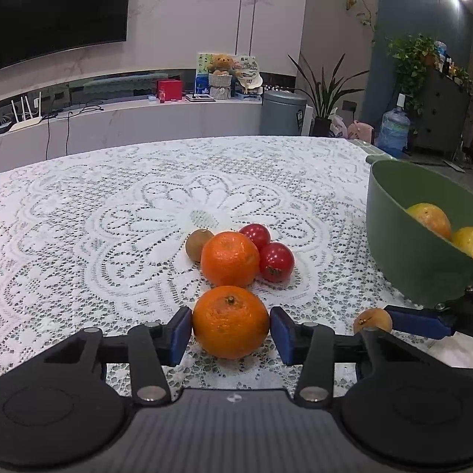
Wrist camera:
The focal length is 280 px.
the red cherry tomato at 276,263 span across: 1 in
closer to viewer the small brown kiwi at 198,238 vs the green bowl: the green bowl
the orange at 231,320/the red cherry tomato at 276,263 closer to camera: the orange
